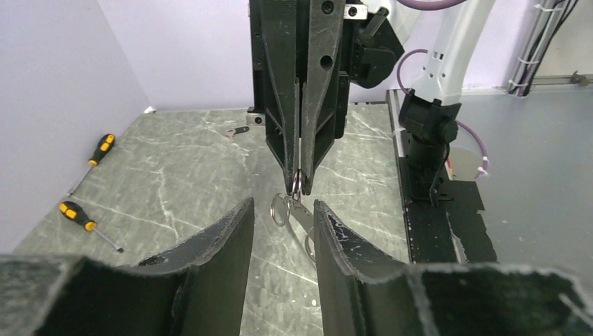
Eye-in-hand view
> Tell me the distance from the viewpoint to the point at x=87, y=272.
I'd estimate 3.4 cm.
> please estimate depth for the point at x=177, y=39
77.9 cm.
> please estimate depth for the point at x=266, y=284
Estimated at 44.3 cm.
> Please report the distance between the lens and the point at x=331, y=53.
Around 18.2 cm.
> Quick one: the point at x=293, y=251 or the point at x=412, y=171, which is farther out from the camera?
The point at x=412, y=171 is more distant.
